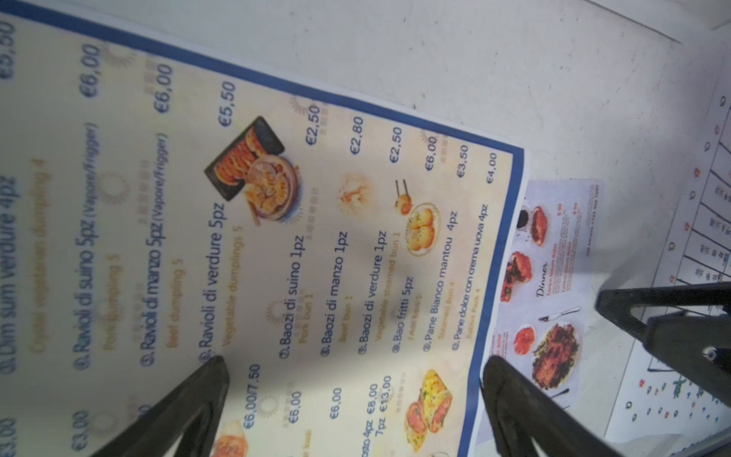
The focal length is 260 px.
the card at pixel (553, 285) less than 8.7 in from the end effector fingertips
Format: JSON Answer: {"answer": true}
